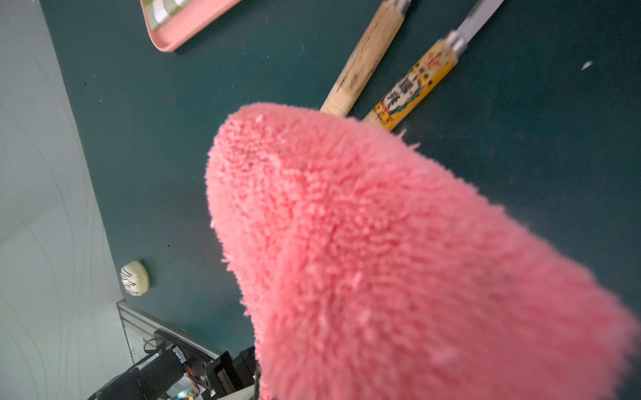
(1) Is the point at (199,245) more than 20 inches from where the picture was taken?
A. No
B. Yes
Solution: A
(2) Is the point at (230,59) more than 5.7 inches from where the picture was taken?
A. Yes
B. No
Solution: A
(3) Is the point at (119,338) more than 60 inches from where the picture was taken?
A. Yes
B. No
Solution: B
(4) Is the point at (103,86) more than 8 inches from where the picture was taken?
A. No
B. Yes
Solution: B
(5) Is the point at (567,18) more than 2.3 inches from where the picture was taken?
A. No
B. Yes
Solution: B
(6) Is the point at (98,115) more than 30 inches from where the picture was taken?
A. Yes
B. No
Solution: B
